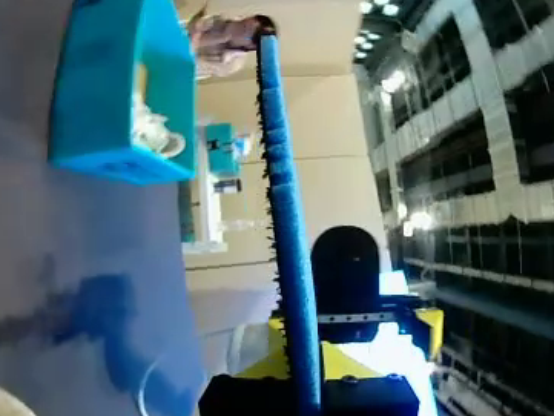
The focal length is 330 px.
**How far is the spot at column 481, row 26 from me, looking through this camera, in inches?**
134.1 inches

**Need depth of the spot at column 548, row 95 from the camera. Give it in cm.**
265.6 centimeters

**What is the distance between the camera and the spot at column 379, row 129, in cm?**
622.5 centimeters

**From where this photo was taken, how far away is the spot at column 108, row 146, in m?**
0.369 meters

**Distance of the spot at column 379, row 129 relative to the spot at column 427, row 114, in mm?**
1334 millimeters

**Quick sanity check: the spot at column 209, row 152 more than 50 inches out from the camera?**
yes

